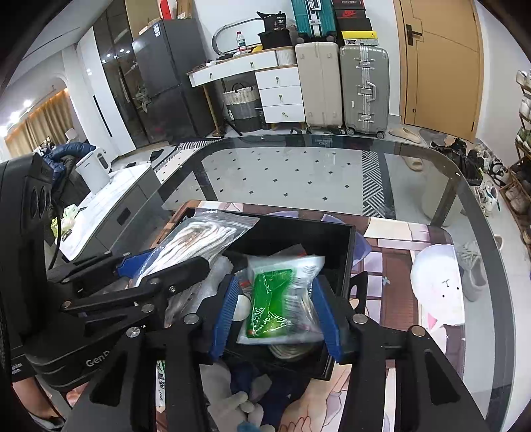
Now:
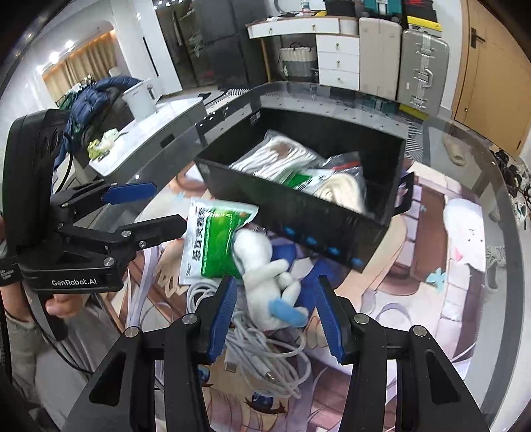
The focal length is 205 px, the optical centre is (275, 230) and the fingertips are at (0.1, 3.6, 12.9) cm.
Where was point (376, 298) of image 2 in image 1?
[341, 399]
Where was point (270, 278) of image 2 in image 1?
[233, 407]
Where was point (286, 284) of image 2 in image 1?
[250, 410]
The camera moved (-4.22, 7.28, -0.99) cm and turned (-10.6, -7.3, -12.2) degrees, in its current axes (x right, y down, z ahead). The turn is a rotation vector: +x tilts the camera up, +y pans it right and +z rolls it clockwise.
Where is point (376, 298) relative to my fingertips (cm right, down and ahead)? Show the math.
In image 1: (341, 399)
Lens distortion: too large to triangulate
Estimated depth ≈ 15.3 cm
Right of the camera ≈ 8.7 cm
Down from the camera ≈ 5.9 cm
Offset = (right, down, depth) - fingertips = (8.7, 5.9, 15.3) - (0.1, 3.6, 12.9) = (8.6, 2.3, 2.4) cm
Between the fingers? no
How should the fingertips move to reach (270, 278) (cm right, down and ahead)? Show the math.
In image 1: (233, 407)
Lens distortion: too large to triangulate
Estimated depth ≈ 14.5 cm
Right of the camera = (x - centre x) × depth / focal length = (270 - 275) × 14.5 / 205 = -0.4 cm
Down from the camera = (y - centre y) × depth / focal length = (278 - 230) × 14.5 / 205 = 3.4 cm
Offset = (right, down, depth) - fingertips = (-0.4, 3.4, 14.5) - (0.1, 3.6, 12.9) = (-0.5, -0.2, 1.6) cm
Between the fingers? no
